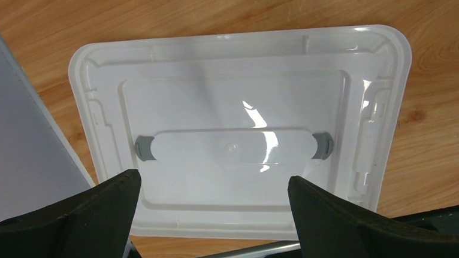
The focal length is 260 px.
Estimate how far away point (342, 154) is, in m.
0.256
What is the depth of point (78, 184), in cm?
31.7
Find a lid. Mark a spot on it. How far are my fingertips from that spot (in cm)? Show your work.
Where the fingertips would meet: at (213, 178), depth ~ 14.9 cm
Lid: at (223, 112), depth ~ 25.4 cm
Forward = object depth - fingertip depth = 25.4 - 14.9 = 10.5 cm
Right of the fingertips ~ 0.9 cm
Down from the fingertips ~ -5.1 cm
Total distance = sqrt(forward**2 + right**2 + down**2) = sqrt(10.5**2 + 0.9**2 + (-5.1)**2) = 11.7 cm
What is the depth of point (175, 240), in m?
0.335
